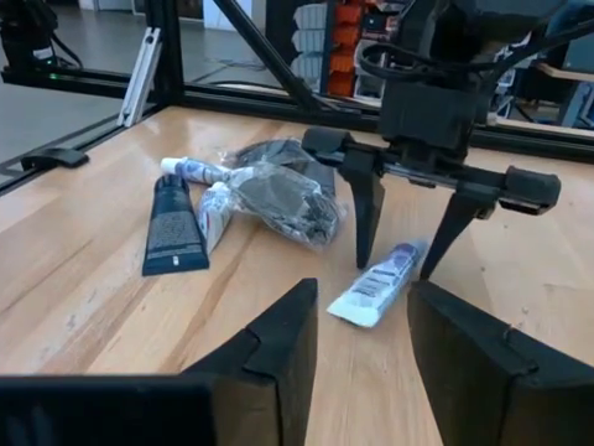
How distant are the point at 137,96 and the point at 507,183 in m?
0.48

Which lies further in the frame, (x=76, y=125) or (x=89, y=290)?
(x=76, y=125)

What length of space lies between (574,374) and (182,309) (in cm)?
23.6

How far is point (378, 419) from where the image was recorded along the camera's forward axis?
0.20m

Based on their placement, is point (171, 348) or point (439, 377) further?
point (171, 348)

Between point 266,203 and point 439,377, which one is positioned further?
point 266,203

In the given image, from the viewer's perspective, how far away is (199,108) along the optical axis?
0.62 meters

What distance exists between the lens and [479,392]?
0.07 m

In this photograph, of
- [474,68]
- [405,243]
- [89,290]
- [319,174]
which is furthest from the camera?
[319,174]

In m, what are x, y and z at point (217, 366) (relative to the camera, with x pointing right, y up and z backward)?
(-0.012, -0.022, -0.062)

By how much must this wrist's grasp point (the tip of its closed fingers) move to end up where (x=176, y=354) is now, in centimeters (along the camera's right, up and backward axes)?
(-8.5, -5.4, -12.2)

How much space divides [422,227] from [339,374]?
18.8 centimetres

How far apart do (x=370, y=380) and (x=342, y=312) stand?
5.1 cm

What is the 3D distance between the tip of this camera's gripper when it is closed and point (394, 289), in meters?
0.17

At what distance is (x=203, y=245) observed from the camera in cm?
30.8

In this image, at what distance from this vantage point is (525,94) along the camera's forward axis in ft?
6.47

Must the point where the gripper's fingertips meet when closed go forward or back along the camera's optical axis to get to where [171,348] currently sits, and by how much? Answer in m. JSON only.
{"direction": "forward", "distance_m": 0.125}

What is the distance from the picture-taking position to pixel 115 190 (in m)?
0.39

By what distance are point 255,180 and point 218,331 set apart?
0.16 metres

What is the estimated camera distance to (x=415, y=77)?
235mm

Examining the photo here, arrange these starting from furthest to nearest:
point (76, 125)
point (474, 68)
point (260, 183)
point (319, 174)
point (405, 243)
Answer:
point (76, 125)
point (319, 174)
point (260, 183)
point (405, 243)
point (474, 68)

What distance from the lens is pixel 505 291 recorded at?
0.955 ft

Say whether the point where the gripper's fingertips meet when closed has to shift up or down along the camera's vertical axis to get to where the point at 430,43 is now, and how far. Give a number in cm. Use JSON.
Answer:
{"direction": "up", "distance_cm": 12.9}

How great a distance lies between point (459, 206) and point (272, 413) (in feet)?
0.79

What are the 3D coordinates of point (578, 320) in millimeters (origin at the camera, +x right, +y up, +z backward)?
(197, -68, -268)

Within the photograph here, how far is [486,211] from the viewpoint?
0.874ft

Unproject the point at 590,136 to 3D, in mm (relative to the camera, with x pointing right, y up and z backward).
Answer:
(448, 131, -585)
